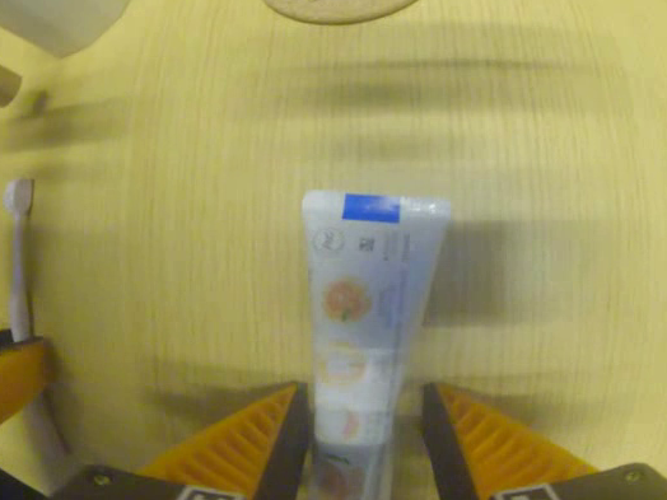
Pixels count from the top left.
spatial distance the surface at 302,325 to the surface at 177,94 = 11.6 centimetres.
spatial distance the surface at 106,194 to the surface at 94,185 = 0.9 centimetres.
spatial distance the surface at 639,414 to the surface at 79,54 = 32.5 centimetres.
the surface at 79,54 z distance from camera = 16.4 centimetres.
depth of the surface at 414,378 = 13.1 centimetres.
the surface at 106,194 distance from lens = 15.4 centimetres.
